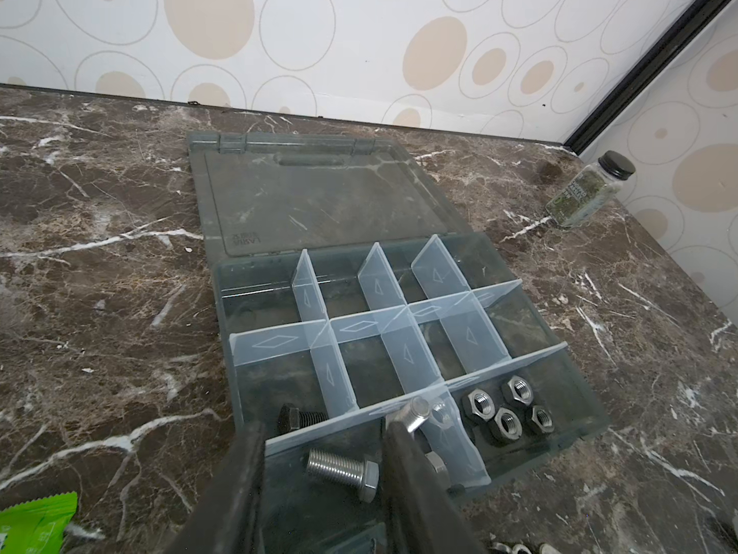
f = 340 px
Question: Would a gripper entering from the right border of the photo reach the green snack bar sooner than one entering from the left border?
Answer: No

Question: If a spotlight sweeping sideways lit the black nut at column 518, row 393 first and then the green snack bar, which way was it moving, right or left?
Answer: Left

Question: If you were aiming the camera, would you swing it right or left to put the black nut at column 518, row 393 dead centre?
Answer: Right

